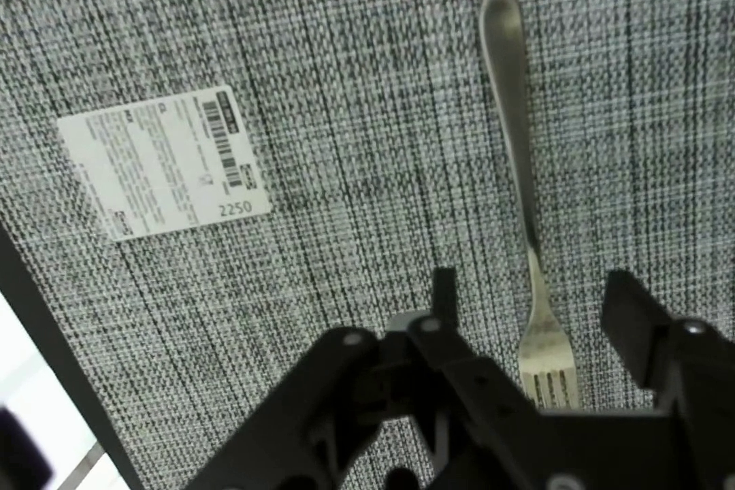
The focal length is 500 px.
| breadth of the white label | 6.0cm |
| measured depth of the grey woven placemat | 17.5cm |
